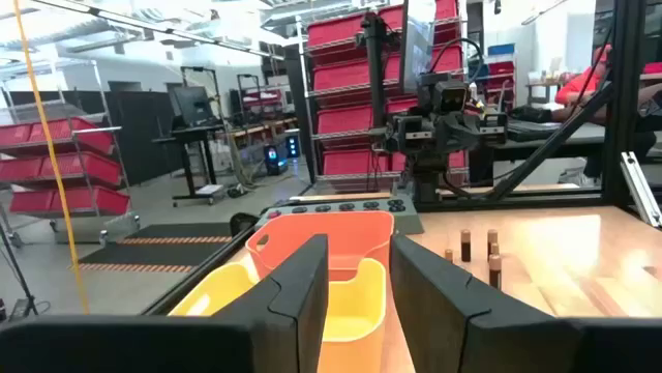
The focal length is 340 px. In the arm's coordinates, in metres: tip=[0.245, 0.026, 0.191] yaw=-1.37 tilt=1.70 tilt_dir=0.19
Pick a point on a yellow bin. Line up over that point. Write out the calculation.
Yellow bin: pixel (353, 340)
Spot straight below the gripper: below the image
Gap right in the image ≈ -0.013 m
Gap up in the image ≈ 0.120 m
Image right, in the arm's axes = (cos(yaw), sin(yaw)) = (cos(-1.37), sin(-1.37)) = (0.199, -0.980)
Image up, in the arm's axes = (-sin(yaw), cos(yaw)) = (0.980, 0.199)
Move = gap right * image right + gap up * image up = -0.013 * (0.199, -0.980) + 0.120 * (0.980, 0.199) = (0.115, 0.037) m
Goal = tip + move = (0.245, 0.026) + (0.115, 0.037) = (0.360, 0.063) m
Length of the move = sqrt(0.115^2 + 0.037^2) = 0.121 m
Lined up already (within 0.02 m)? 0.121 >= 0.02, so no
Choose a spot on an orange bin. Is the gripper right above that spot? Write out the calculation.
Orange bin: pixel (359, 231)
Spot straight below the gripper: below the image
Gap right in the image ≈ 0.008 m
Gap up in the image ≈ 0.418 m
Image right, in the arm's axes = (cos(yaw), sin(yaw)) = (cos(-1.37), sin(-1.37)) = (0.199, -0.980)
Image up, in the arm's axes = (-sin(yaw), cos(yaw)) = (0.980, 0.199)
Move = gap right * image right + gap up * image up = 0.008 * (0.199, -0.980) + 0.418 * (0.980, 0.199) = (0.411, 0.075) m
Goal = tip + move = (0.245, 0.026) + (0.411, 0.075) = (0.656, 0.101) m
Length of the move = sqrt(0.411^2 + 0.075^2) = 0.418 m
Lined up (within 0.02 m)? 0.418 >= 0.02, so no
